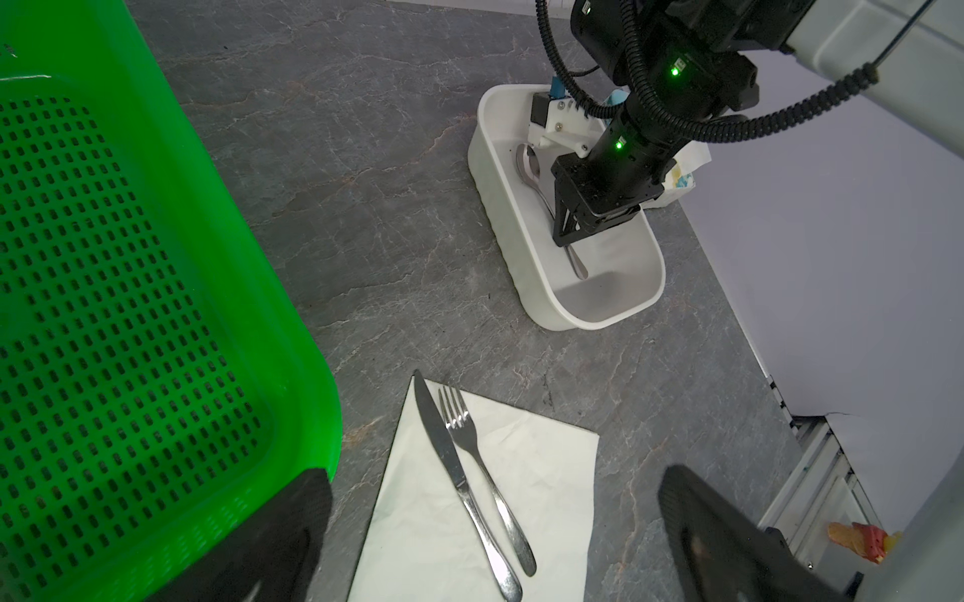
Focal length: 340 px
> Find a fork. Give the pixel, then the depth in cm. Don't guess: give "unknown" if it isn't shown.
(468, 442), 29.1 cm
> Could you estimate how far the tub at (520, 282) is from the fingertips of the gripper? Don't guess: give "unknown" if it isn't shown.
25.2 cm.
